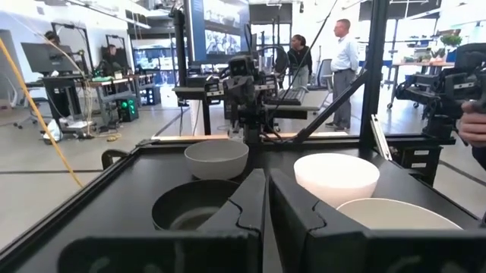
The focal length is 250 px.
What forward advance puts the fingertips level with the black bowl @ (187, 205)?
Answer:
28.4 centimeters
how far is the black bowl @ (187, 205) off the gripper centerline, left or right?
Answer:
11.6 centimeters to the left
